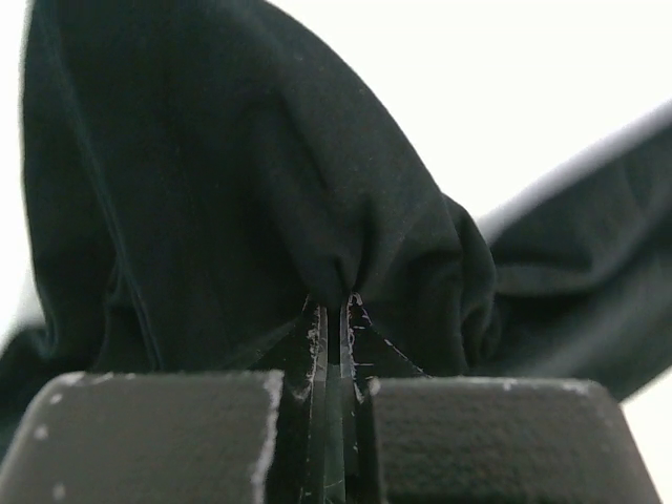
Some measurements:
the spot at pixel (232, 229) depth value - 139 millimetres
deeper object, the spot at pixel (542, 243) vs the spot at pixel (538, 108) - the spot at pixel (542, 243)
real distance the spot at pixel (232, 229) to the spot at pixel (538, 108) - 121 millimetres
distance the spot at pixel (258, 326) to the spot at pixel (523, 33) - 138 millimetres
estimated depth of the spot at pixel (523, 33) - 138 millimetres
